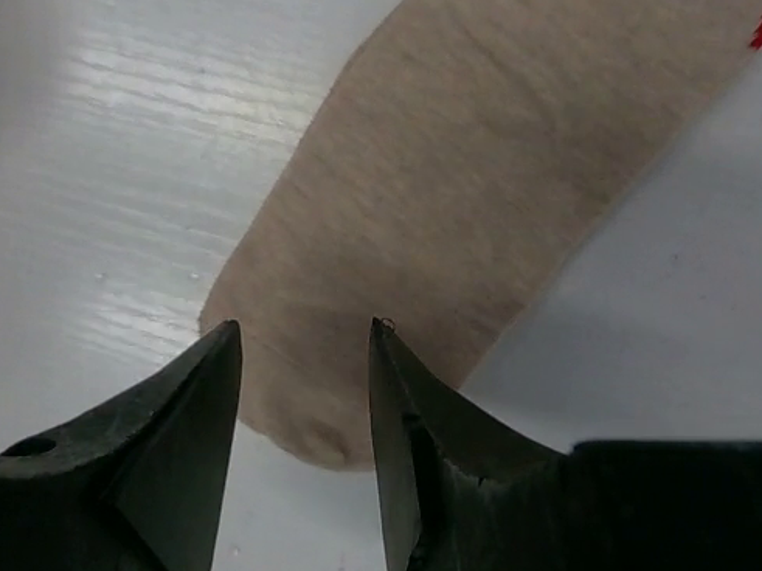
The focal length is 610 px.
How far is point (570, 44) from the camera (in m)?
0.151
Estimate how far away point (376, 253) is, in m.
0.168
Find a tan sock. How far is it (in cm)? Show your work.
Location: (579, 22)
Opposite edges: (380, 27), (596, 221)
Apparent span = sqrt((596 - 380)^2 + (221 - 27)^2) = 290 px
True span ≈ 7.6 cm
Distance from the camera = focal length * true span / apparent span = 610 * 7.6 / 290 = 16.0 cm
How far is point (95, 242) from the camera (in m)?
0.188
